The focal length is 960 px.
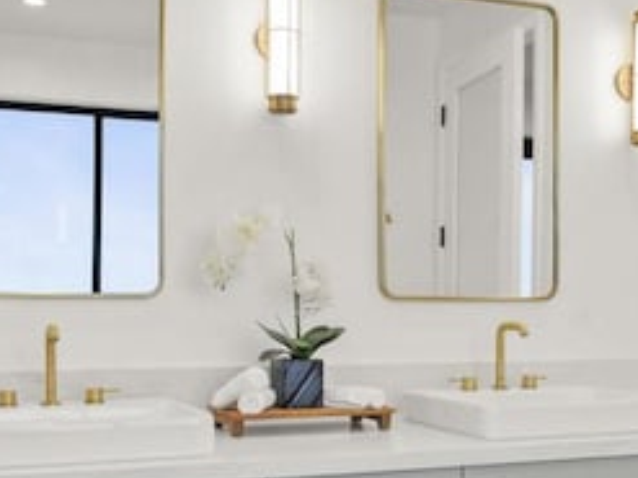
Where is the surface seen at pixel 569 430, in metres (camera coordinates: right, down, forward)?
(0.57, 0.44, 2.17)

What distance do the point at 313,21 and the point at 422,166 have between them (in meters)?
0.49

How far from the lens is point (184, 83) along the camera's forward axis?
8.03 feet

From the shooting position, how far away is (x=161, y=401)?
2245 mm

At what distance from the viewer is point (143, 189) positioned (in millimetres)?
2388

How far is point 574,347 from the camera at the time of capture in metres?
2.85

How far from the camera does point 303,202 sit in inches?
101

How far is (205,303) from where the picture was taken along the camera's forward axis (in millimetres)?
2432

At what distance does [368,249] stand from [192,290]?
0.51m

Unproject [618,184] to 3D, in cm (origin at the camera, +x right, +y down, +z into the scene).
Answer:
(91, -16, 295)

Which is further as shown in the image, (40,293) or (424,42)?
(424,42)

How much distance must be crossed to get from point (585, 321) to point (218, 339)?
1.14 m

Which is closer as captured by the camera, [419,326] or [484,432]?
[484,432]

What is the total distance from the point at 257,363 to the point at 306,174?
518 mm

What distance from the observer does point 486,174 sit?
2735mm

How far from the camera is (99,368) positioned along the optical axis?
2.30 metres

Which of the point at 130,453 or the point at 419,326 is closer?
the point at 130,453

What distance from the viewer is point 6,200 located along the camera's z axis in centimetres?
227

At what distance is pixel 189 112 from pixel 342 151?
1.41ft

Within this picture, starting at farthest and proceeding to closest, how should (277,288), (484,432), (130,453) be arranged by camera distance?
(277,288), (484,432), (130,453)

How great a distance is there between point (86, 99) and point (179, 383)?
28.8 inches

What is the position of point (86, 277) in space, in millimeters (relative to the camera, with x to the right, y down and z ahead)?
(-568, 96, 2322)

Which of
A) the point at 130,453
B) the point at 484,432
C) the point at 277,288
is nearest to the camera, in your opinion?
the point at 130,453
